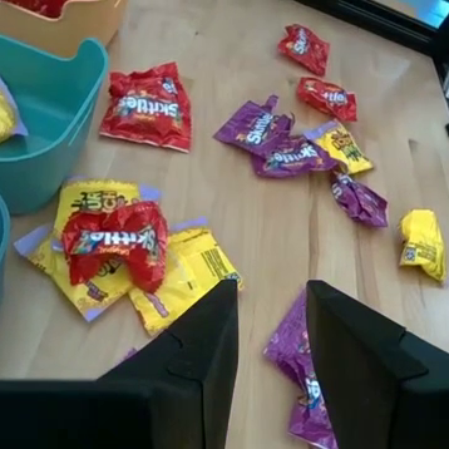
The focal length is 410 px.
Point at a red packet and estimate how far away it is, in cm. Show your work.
Position in the image: (147, 117)
Edge pixels: (110, 94), (189, 109)
Apparent size = sqrt((189 - 110)**2 + (109 - 94)**2) = 80 px
True size ~ 7.4 cm
Distance from the camera = focal length * true size / apparent size = 410 * 7.4 / 80 = 37.9 cm
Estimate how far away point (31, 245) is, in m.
0.277
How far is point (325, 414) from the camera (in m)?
0.274
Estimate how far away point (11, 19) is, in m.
0.351
